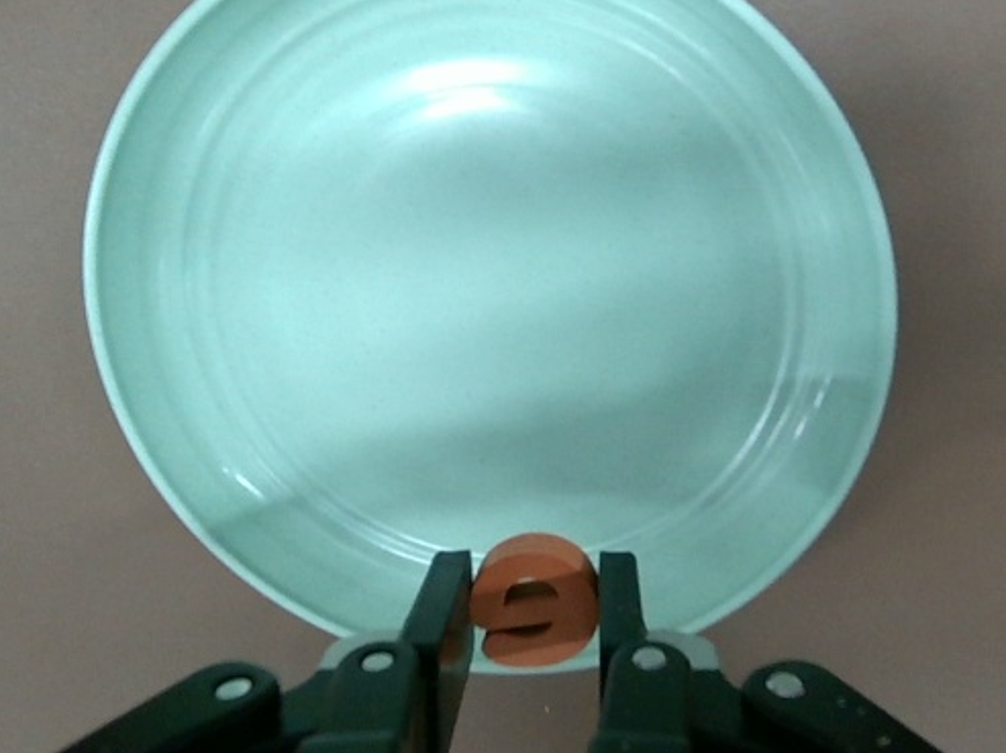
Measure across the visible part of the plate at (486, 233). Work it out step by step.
Physical span: about 19.0 cm
Opposite edges: (84, 270), (890, 261)
Span in the image = sqrt((890 - 84)^2 + (270 - 261)^2) = 806 px
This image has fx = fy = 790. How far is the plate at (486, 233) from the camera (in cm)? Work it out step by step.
Depth = focal length * physical span / span in the image = 790 * 19.0 / 806 = 18.6 cm
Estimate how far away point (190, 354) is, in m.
0.205
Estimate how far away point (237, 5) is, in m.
0.172
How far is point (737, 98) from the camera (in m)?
0.179
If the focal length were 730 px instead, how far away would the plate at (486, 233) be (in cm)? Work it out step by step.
Depth = focal length * physical span / span in the image = 730 * 19.0 / 806 = 17.2 cm
